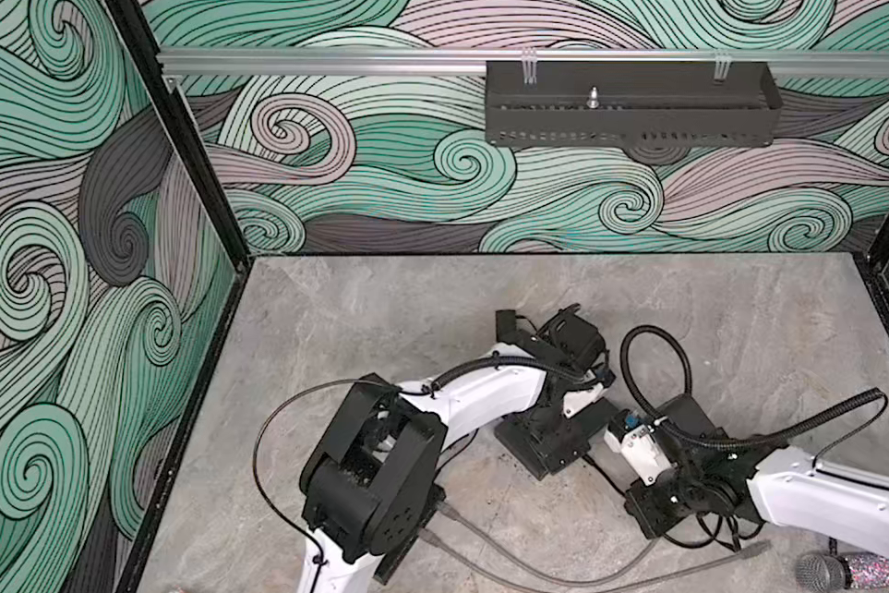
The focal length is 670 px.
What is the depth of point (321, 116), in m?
1.080
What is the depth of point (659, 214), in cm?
123.5
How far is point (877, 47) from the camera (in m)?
0.989
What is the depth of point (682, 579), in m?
0.866
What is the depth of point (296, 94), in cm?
104.5
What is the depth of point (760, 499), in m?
0.626
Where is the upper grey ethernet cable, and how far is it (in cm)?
(508, 551), 88.6 cm
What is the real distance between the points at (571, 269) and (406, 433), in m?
0.734
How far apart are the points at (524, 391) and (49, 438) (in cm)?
57.3
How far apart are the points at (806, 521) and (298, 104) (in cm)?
92.4
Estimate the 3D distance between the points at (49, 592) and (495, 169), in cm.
85.0
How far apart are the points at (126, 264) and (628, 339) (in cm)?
70.6
